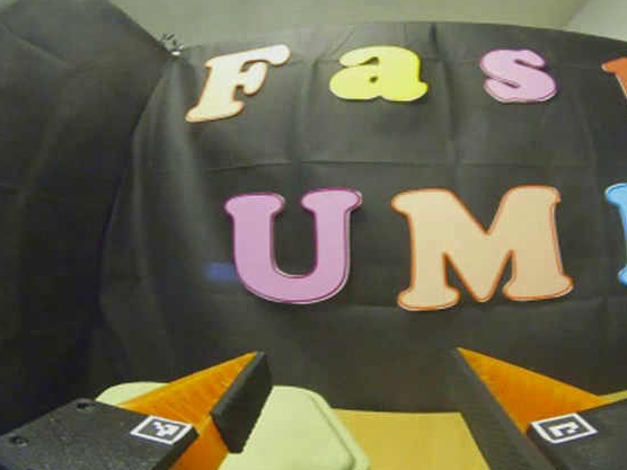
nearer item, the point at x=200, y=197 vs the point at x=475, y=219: The point at x=475, y=219
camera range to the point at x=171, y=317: 810 millimetres
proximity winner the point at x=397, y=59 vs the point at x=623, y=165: The point at x=623, y=165
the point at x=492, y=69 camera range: 757 millimetres
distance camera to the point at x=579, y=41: 669 millimetres
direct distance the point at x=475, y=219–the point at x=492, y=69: 498 millimetres
